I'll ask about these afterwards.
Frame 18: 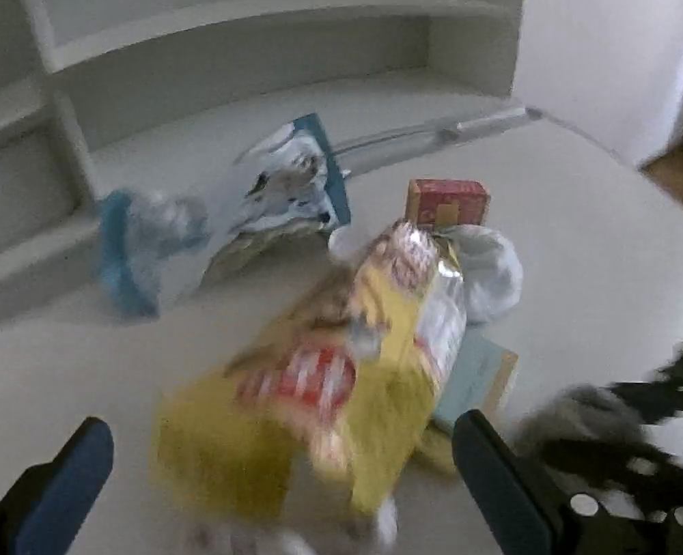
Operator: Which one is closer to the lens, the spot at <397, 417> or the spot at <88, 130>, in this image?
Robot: The spot at <397, 417>
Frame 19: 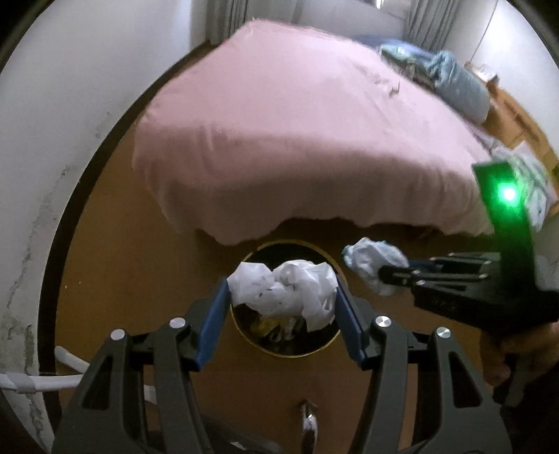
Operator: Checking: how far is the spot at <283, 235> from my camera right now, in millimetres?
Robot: 742 millimetres
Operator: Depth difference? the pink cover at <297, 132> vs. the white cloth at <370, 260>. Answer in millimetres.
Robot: 157 millimetres
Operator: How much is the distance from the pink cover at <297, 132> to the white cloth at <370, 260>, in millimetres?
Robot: 271 millimetres
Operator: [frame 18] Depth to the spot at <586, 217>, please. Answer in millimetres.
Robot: 287 millimetres
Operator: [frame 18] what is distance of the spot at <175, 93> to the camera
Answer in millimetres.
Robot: 364 millimetres
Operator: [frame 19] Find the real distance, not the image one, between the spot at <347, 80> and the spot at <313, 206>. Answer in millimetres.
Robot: 599 millimetres
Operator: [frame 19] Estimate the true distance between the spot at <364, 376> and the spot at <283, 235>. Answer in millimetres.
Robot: 574 millimetres
